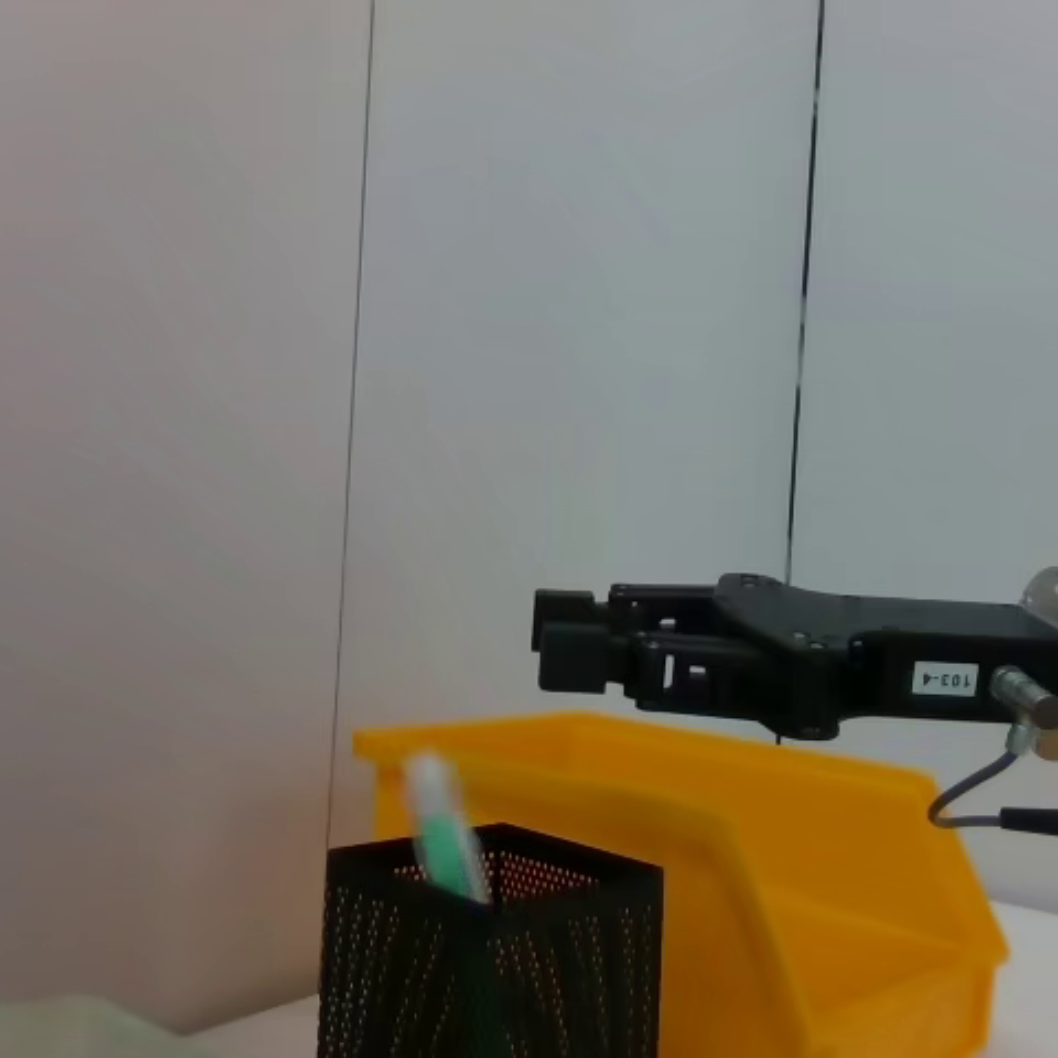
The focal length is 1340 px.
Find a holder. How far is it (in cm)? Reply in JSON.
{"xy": [488, 955], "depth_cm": 34.0}
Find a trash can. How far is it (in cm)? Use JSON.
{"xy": [816, 884], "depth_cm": 53.4}
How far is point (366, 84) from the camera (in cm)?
59.9
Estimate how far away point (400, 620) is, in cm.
62.9
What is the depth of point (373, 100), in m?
0.601
